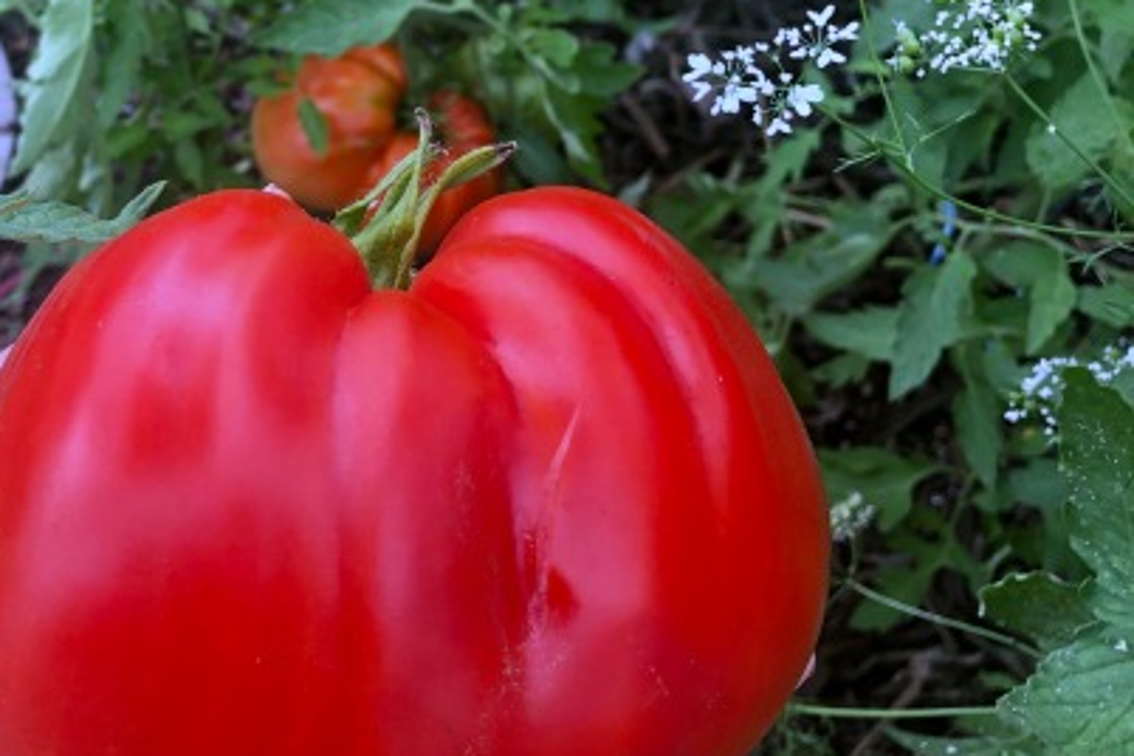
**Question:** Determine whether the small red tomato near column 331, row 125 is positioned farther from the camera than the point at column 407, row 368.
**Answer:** Yes.

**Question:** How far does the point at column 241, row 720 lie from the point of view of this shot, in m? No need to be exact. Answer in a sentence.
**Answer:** From where the picture was taken, the point at column 241, row 720 is about 0.70m away.

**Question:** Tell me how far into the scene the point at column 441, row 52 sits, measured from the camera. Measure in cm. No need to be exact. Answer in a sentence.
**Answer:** From the lens, the point at column 441, row 52 is about 117cm away.

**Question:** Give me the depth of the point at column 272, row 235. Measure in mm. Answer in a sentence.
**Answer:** The camera sees the point at column 272, row 235 at a depth of 722mm.

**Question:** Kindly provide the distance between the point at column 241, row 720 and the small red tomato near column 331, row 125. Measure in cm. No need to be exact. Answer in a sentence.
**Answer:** The actual distance between the point at column 241, row 720 and the small red tomato near column 331, row 125 is close to 45cm.

